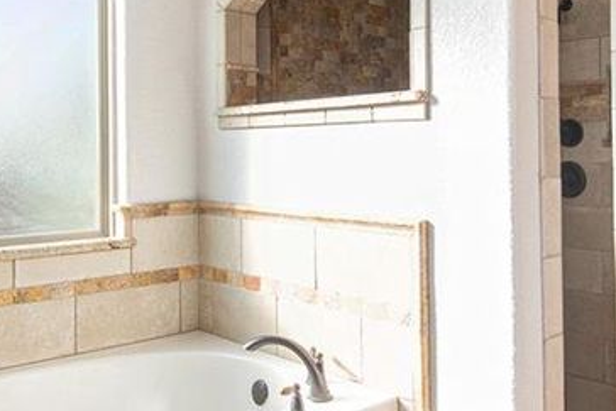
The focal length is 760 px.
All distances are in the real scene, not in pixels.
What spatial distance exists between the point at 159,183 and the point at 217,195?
0.21 metres

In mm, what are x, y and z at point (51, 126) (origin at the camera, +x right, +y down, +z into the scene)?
(-881, -283, 2652)

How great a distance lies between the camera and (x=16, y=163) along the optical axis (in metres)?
2.58

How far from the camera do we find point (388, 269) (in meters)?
2.11

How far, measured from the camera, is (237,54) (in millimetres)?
2723

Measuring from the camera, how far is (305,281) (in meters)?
2.40

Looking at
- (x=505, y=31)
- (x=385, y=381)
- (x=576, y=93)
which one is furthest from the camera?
(x=576, y=93)

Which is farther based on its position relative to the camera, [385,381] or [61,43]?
[61,43]

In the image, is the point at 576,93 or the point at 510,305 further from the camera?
the point at 576,93

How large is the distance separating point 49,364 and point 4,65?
99 centimetres

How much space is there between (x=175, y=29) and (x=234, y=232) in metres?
0.79

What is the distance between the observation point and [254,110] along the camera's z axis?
2.54 m

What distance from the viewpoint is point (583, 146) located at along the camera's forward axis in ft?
10.3

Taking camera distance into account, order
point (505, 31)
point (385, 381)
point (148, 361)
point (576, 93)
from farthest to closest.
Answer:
point (576, 93), point (148, 361), point (385, 381), point (505, 31)

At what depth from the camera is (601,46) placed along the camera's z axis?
2.97m

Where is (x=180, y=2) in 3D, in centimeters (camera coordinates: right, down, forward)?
(-48, -77, 281)

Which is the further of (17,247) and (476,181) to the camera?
(17,247)

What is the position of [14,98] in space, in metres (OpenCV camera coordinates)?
(-0.98, -0.36, 2.57)

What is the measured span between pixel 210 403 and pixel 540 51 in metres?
1.55

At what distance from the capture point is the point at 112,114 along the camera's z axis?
108 inches

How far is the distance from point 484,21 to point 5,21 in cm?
163

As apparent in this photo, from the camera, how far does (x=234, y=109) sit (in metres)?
2.64

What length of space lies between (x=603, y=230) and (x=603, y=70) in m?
0.66
